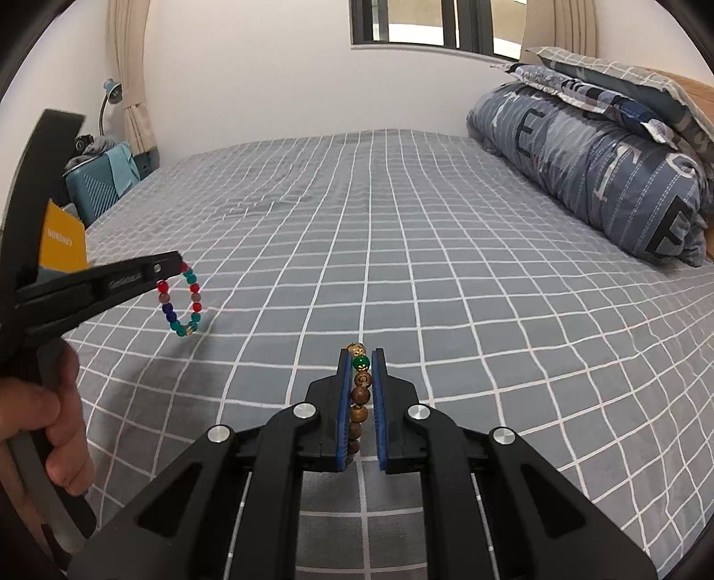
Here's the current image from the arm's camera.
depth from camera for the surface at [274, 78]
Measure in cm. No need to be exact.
Looks like 80 cm.
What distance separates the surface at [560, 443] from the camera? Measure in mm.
About 135 mm.
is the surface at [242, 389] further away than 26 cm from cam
No
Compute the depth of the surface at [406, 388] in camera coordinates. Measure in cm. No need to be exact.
Maybe 8 cm.
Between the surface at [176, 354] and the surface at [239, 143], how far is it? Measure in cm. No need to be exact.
Best guess: 108 cm.
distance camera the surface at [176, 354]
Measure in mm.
I'd estimate 208 mm.
